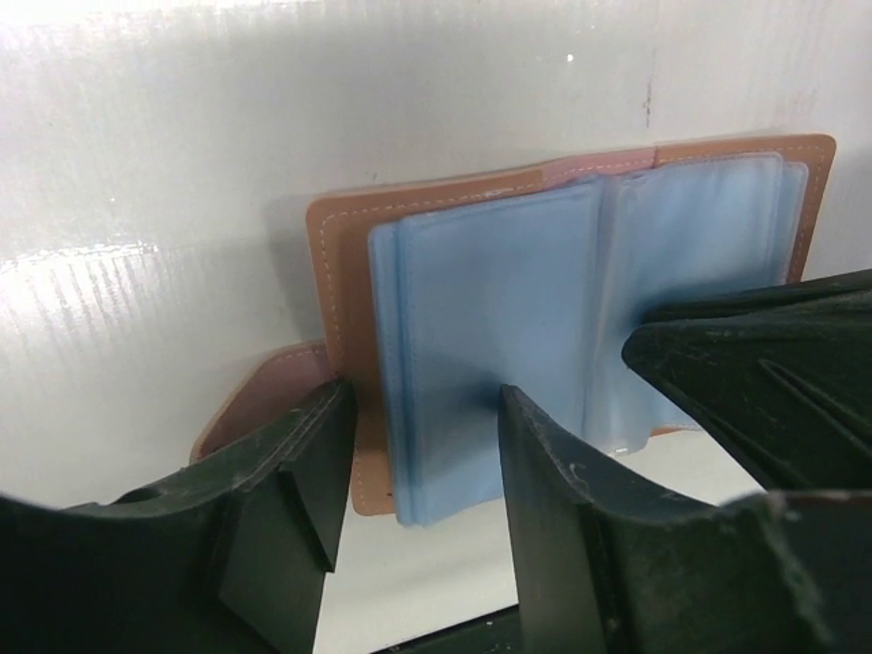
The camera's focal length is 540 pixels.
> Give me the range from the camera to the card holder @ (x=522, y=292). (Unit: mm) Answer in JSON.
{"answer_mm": 147}
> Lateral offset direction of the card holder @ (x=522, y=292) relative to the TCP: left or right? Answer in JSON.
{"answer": "right"}
